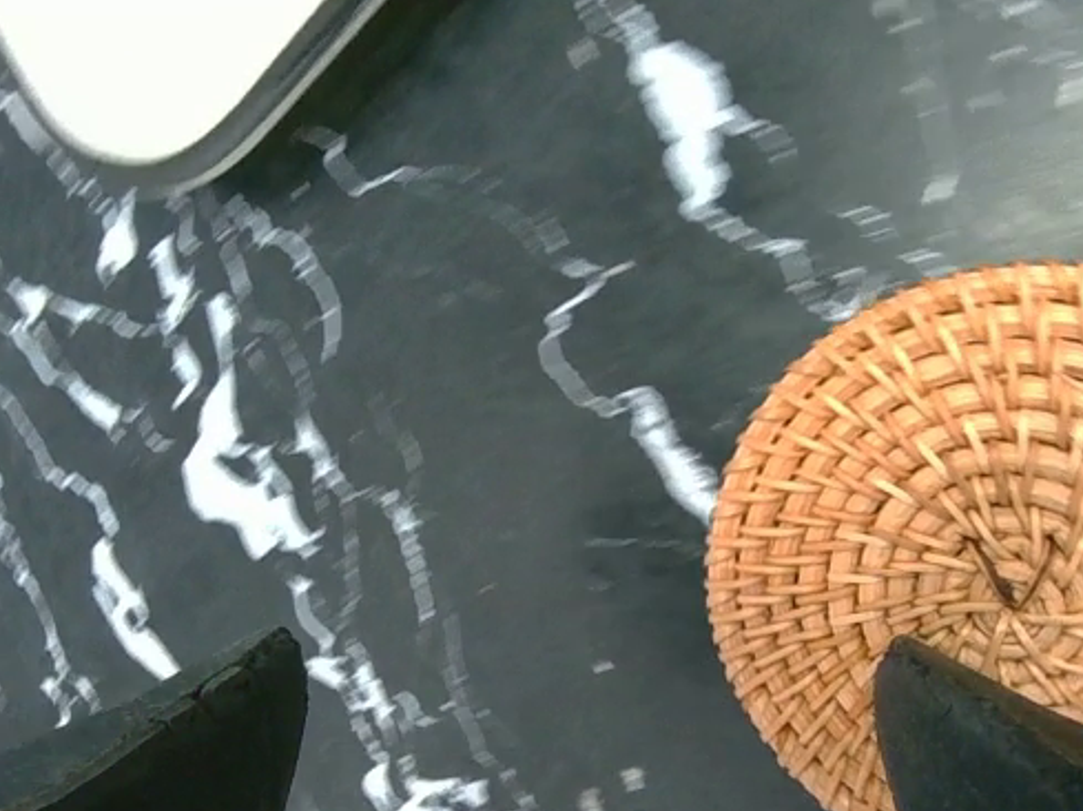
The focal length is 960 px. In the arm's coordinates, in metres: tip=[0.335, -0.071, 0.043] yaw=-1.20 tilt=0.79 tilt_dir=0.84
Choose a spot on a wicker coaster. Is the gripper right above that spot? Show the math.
Wicker coaster: at (1059, 479)
Where the gripper would land: (656, 608)
Offset right in the image ~ 0.064 m
Offset up in the image ~ 0.028 m
Image right, in the arm's axes = (cos(yaw), sin(yaw)) = (cos(-1.20), sin(-1.20)) = (0.362, -0.932)
Image up, in the arm's axes = (-sin(yaw), cos(yaw)) = (0.932, 0.362)
Move = offset right * image right + offset up * image up = 0.064 * (0.362, -0.932) + 0.028 * (0.932, 0.362) = (0.049, -0.050) m
Goal = tip + move = (0.335, -0.071) + (0.049, -0.050) = (0.384, -0.121) m
Distance to move = sqrt(0.049**2 + (-0.050)**2) = 0.070 m
Lined up (within 0.02 m)? 0.070 >= 0.02, so no
